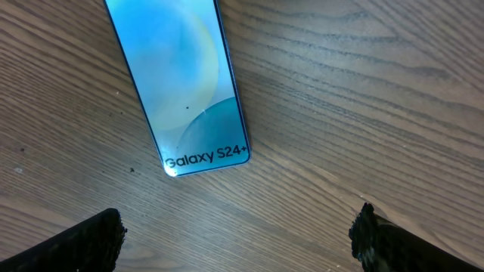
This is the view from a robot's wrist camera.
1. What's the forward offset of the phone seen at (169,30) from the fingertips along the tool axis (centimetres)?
11.3 centimetres.
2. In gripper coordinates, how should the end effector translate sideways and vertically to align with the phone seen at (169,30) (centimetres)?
5.0 centimetres left, then 6.3 centimetres up.
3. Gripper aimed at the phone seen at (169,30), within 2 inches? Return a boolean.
False
